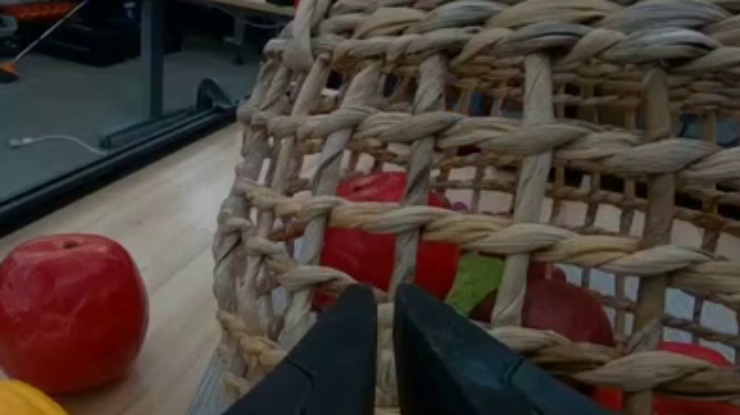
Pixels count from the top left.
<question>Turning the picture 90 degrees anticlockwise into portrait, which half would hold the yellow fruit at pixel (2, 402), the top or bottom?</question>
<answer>bottom</answer>
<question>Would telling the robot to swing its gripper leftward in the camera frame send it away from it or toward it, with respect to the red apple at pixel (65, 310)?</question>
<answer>toward it</answer>
